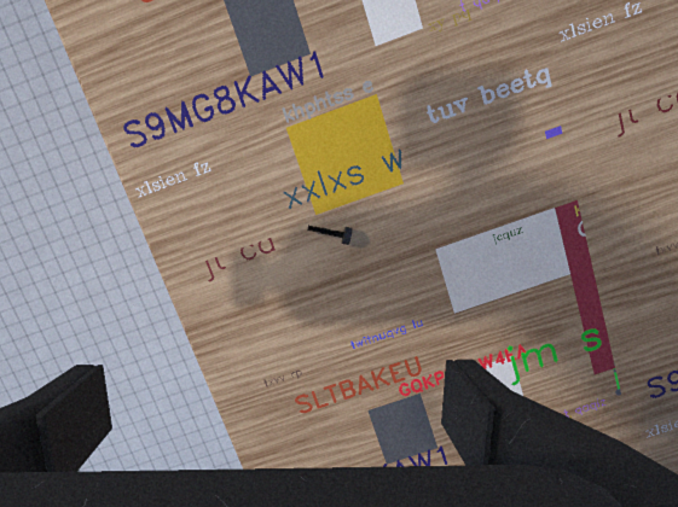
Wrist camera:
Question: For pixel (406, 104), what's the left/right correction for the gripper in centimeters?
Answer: It comes to 6.3 centimetres right.

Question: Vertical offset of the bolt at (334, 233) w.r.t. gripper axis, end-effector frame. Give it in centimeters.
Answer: Go 3.9 centimetres up.

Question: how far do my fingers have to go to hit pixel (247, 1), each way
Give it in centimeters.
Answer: Travel 2.0 centimetres left, 15.4 centimetres up and 11.7 centimetres forward.

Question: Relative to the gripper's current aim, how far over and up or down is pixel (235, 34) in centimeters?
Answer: Move 2.7 centimetres left and 14.0 centimetres up.

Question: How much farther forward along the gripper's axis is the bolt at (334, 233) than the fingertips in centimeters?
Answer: About 10.3 centimetres.

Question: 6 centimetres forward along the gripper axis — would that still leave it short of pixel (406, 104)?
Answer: Yes.

